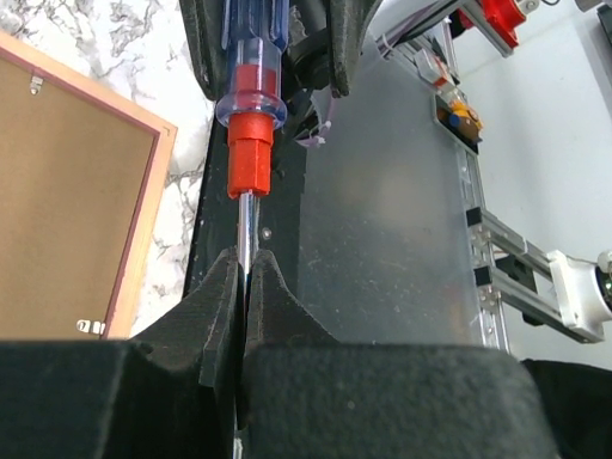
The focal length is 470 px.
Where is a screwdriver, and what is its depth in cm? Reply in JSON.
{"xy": [256, 16], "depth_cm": 14.1}
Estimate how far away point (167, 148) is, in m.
0.418
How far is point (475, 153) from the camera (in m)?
0.933
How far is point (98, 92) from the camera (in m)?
0.392
